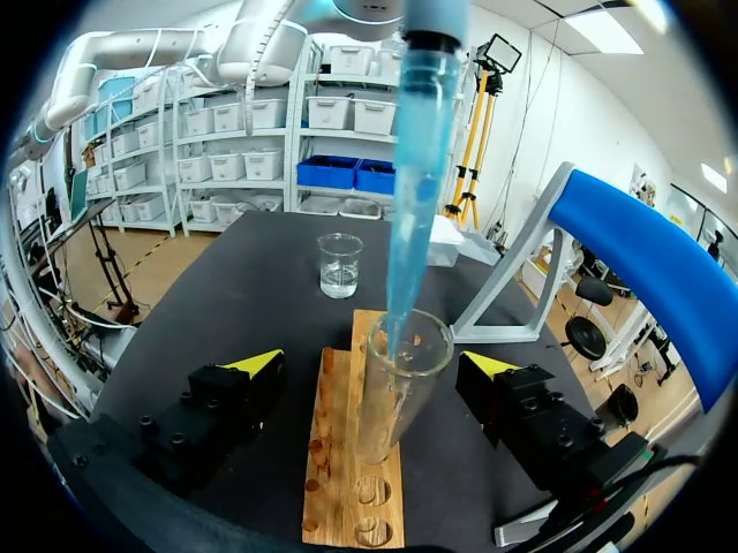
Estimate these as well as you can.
lens-to-surface at (533, 198) distance (inches): 87.6
distance camera to the surface at (345, 115) (inches): 54.1
the surface at (310, 445) ↔ the surface at (509, 354) distance (inches): 11.6
viewer distance to the surface at (472, 421) (inches): 8.7
